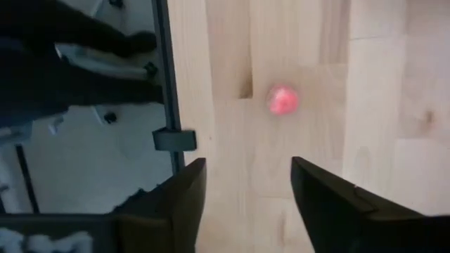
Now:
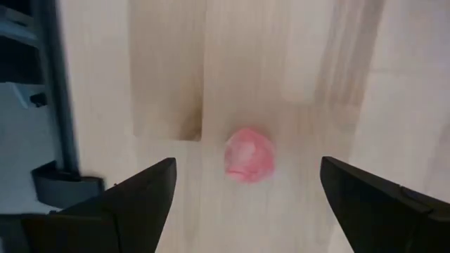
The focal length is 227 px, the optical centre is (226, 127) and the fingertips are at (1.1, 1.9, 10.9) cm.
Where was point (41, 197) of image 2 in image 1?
[157, 147]
